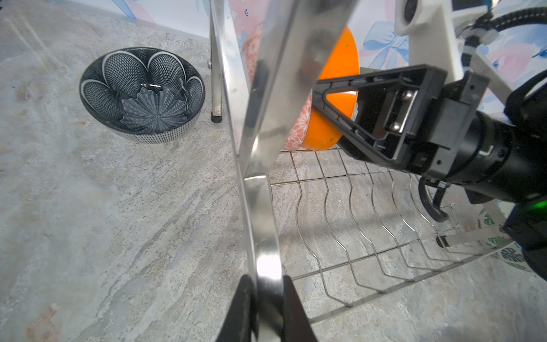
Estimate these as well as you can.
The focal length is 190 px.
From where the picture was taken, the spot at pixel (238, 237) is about 219 mm away.
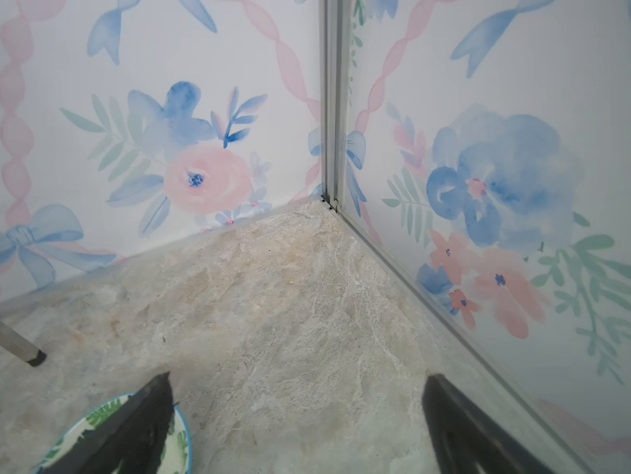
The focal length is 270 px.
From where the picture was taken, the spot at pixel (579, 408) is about 278 mm away.
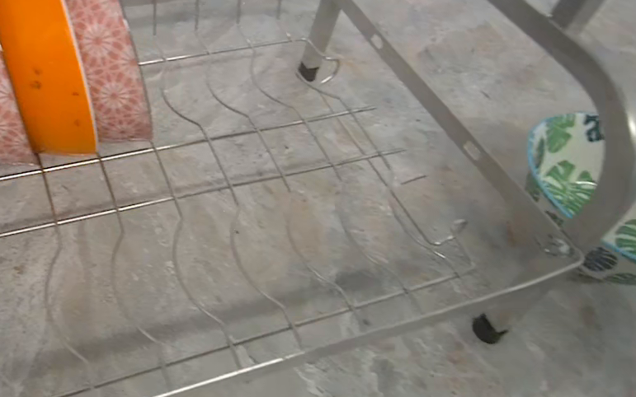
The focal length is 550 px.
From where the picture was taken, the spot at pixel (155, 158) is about 380 mm away.
